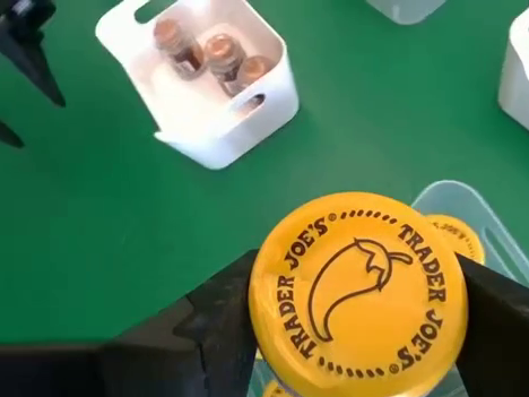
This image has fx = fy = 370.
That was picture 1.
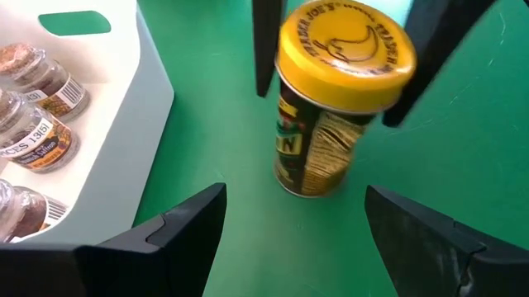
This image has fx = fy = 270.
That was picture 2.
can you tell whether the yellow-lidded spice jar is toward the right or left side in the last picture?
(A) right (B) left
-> A
